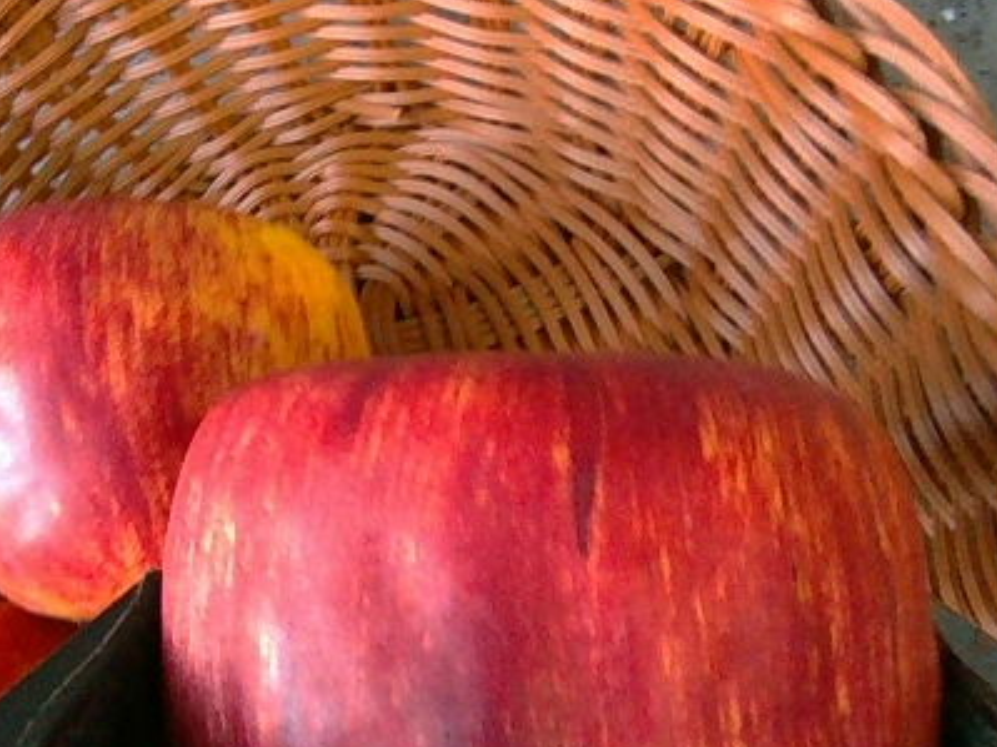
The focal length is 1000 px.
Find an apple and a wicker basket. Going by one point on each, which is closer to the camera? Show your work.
Apple: pixel (555, 668), depth ≈ 7.1 cm
Wicker basket: pixel (570, 93), depth ≈ 20.3 cm
Compare the depths: 7.1 < 20.3
Closer: apple
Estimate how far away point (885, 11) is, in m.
0.144
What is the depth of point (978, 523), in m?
0.141
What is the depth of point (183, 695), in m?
0.085
